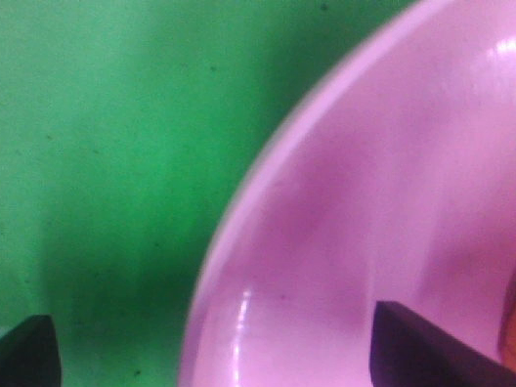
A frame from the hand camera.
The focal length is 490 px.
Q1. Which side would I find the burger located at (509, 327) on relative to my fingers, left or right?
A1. right

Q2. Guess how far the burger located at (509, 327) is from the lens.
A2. 5.5 inches

